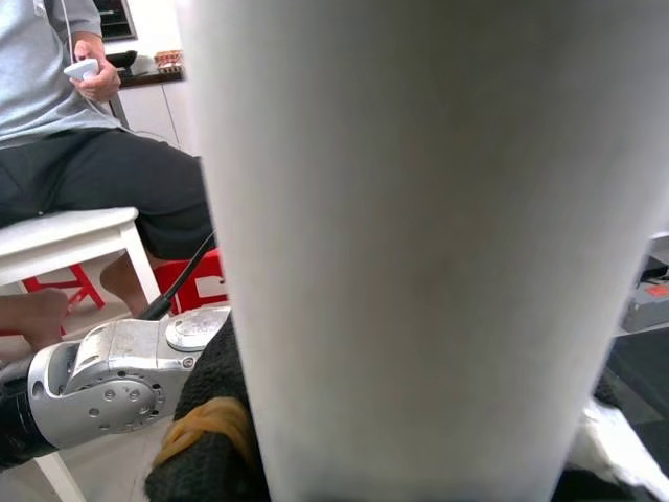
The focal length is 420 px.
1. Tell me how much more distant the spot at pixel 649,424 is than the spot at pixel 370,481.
8.7 inches
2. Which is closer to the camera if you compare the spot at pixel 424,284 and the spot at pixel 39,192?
The spot at pixel 424,284
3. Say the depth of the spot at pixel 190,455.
2.6 inches
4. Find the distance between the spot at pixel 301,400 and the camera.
2.5 inches
